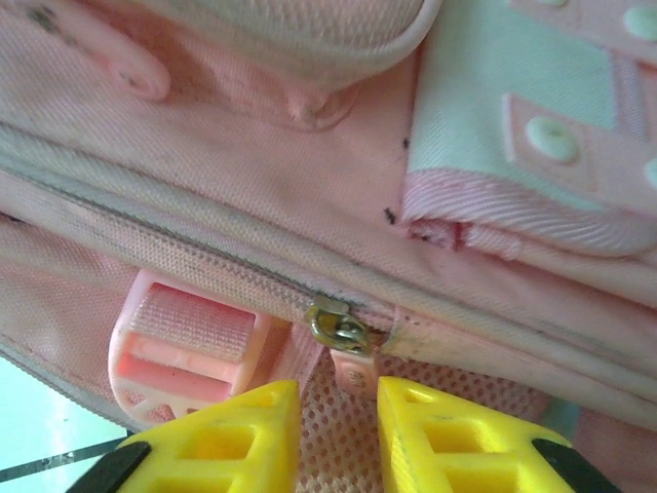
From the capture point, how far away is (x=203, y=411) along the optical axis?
0.244 ft

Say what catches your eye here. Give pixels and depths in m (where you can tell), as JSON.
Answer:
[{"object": "strap buckle", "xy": [185, 349]}, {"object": "brass zipper slider", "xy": [339, 331], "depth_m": 0.102}]

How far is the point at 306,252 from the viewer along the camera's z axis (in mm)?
100

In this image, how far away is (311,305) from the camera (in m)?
0.102

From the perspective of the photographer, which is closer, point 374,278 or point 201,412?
point 201,412

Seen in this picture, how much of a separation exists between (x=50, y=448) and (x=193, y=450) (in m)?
0.116

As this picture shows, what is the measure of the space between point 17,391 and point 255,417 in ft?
0.439

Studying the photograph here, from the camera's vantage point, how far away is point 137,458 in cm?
6.1

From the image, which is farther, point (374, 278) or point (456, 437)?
point (374, 278)

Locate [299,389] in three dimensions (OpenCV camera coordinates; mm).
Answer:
(-7, 33, 95)

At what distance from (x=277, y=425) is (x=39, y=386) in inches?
5.23

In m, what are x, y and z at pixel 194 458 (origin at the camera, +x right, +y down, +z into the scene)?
(-0.022, 0.035, 0.067)

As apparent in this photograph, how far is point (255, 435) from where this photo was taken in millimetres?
68

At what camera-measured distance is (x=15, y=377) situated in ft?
0.505

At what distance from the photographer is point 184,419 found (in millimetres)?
71

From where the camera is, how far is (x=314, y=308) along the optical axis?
102 millimetres

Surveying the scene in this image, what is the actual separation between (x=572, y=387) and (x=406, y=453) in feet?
0.186

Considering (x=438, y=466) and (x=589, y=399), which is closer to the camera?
(x=438, y=466)
